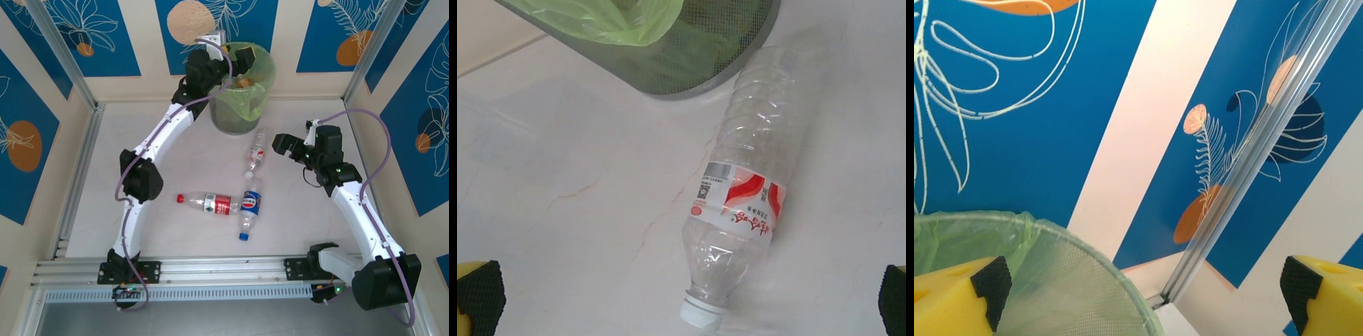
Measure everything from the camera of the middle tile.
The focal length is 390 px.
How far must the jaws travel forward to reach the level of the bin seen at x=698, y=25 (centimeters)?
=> 27.7 cm
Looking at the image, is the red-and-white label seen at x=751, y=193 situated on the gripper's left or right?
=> right
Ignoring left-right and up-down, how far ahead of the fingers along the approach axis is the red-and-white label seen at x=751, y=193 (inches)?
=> 6.5 in
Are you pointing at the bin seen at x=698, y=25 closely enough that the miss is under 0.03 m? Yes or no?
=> yes
